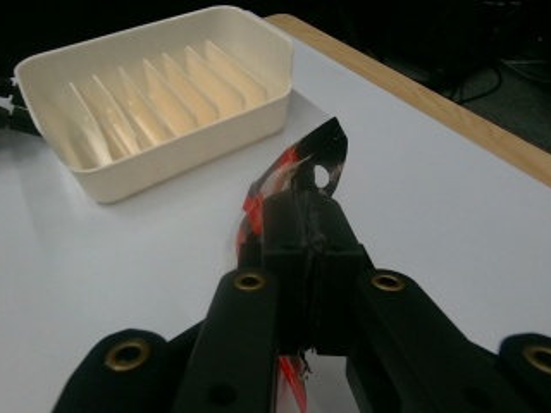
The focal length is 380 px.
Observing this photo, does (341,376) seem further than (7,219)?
No

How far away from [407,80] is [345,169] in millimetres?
226

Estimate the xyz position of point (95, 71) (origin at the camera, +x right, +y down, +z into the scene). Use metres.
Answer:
(-0.185, -0.139, 0.374)

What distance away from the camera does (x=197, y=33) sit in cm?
41.4

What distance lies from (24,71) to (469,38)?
1.505m

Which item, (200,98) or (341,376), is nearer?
(341,376)

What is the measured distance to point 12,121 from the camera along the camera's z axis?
363 millimetres

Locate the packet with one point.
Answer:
(300, 167)

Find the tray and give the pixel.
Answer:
(155, 95)

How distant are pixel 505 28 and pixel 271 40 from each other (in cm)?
159.3

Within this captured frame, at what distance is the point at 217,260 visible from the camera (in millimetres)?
296

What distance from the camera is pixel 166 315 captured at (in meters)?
0.265

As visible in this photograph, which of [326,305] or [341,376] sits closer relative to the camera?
[326,305]

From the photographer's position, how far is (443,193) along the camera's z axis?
34.6cm

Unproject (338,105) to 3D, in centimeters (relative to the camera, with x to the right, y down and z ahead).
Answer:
(7.3, -11.8, 44.0)

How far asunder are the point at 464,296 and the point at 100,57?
0.393 meters

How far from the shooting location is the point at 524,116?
1480 mm

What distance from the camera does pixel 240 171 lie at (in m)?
0.365

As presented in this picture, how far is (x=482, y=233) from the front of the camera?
0.317 m
